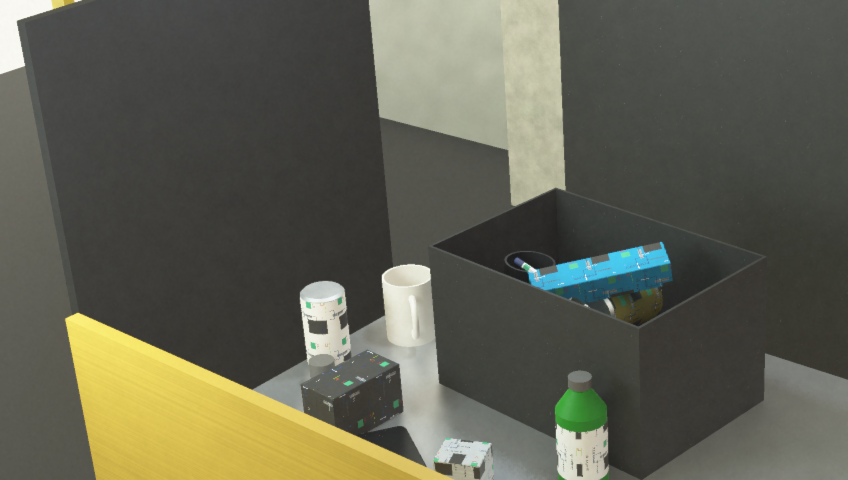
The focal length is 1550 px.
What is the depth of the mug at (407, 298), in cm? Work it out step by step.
Real span ~ 12.8 cm
Endpoints: (405, 265), (411, 346)
Span in pixels = sqrt((411 - 405)**2 + (346 - 265)**2) = 81 px
Depth = focal length * real span / span in pixels = 1550 * 12.8 / 81 = 244.9 cm
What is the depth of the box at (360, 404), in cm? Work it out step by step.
Real span ~ 10.1 cm
Endpoints: (339, 364), (372, 428)
Span in pixels = sqrt((372 - 339)**2 + (428 - 364)**2) = 72 px
Depth = focal length * real span / span in pixels = 1550 * 10.1 / 72 = 217.4 cm
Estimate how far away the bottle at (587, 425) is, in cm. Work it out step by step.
Real span ~ 6.4 cm
Endpoints: (556, 426), (607, 425)
Span in pixels = sqrt((607 - 556)**2 + (426 - 425)**2) = 51 px
Depth = focal length * real span / span in pixels = 1550 * 6.4 / 51 = 194.5 cm
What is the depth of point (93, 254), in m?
2.280
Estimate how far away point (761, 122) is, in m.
2.426
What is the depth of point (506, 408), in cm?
215.2
